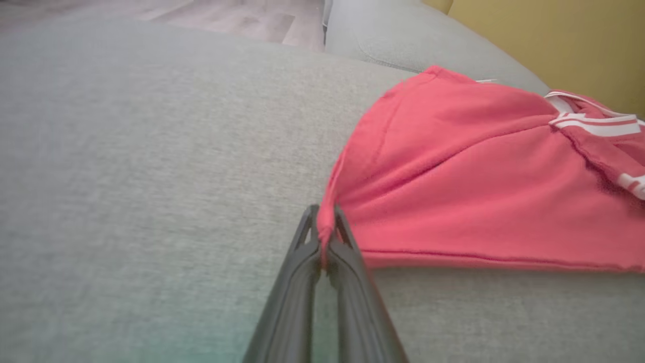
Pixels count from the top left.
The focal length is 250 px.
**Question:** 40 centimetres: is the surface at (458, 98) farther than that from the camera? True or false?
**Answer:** False

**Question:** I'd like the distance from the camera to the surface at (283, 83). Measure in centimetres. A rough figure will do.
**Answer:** About 21 centimetres from the camera.

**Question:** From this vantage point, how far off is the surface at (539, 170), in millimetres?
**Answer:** About 167 millimetres.

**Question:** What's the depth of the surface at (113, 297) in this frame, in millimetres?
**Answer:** Looks like 88 millimetres.

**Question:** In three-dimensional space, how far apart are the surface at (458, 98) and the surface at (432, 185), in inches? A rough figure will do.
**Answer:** Somewhere around 5 inches.

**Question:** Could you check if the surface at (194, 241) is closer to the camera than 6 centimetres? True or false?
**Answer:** False

